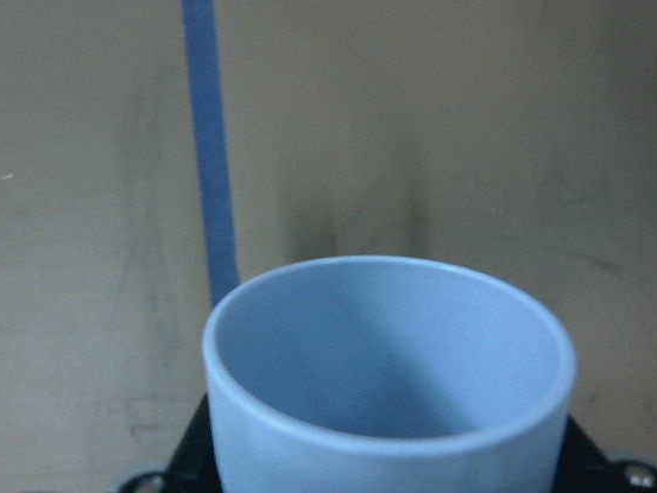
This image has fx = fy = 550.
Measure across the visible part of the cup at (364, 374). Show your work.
Actual size ≈ 8.7 cm
Opposite edges: (207, 374), (574, 374)
Apparent size = 574 - 207 = 367 px
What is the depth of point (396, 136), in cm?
18.0
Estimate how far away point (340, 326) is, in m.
0.159
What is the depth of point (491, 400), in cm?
14.4
